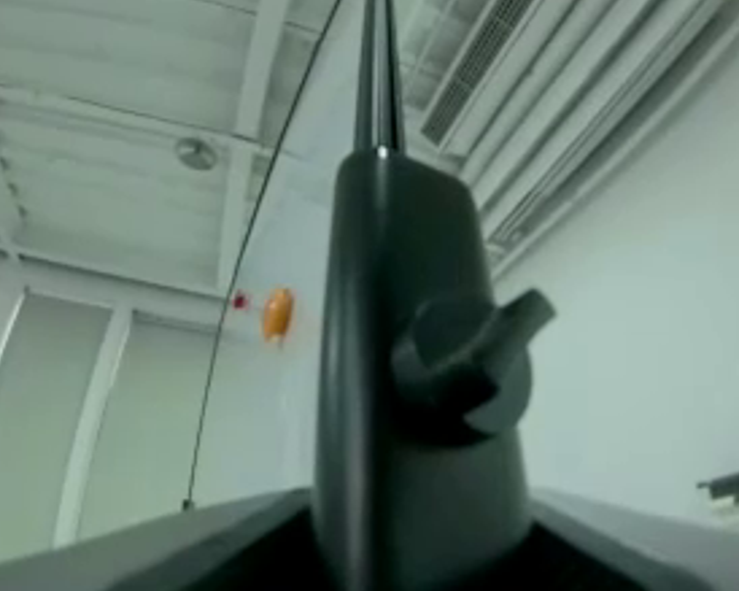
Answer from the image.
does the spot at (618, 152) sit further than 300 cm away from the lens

No

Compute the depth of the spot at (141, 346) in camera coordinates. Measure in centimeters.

262.4

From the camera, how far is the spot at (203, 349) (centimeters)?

278.6

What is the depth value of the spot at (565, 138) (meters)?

1.493

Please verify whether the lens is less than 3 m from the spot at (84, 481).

Yes

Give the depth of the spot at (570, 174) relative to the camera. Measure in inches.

69.5

